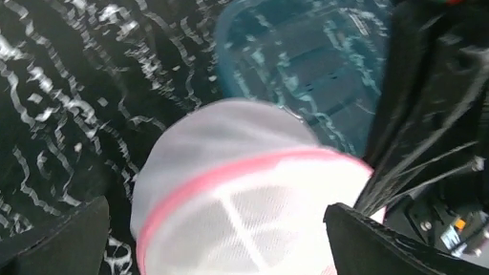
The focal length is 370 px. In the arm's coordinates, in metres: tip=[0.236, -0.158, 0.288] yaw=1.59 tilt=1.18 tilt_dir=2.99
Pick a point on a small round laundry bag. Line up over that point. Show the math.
Small round laundry bag: pixel (238, 182)
Spot straight below the gripper: (176, 226)
Gap right in the picture: about 0.023 m
Gap up in the picture: about 0.022 m
Picture right, in the arm's axes = (cos(yaw), sin(yaw)) = (cos(1.59), sin(1.59)) = (-0.019, 1.000)
Picture up, in the arm's axes = (-sin(yaw), cos(yaw)) = (-1.000, -0.019)
Move = gap right * picture right + gap up * picture up = 0.023 * (-0.019, 1.000) + 0.022 * (-1.000, -0.019) = (-0.022, 0.023) m
Goal = tip + move = (0.236, -0.158) + (-0.022, 0.023) = (0.214, -0.135) m
Length of the move = sqrt((-0.022)^2 + 0.023^2) = 0.032 m
Lined up before moving (within 0.02 m)? 0.032 >= 0.02, so no
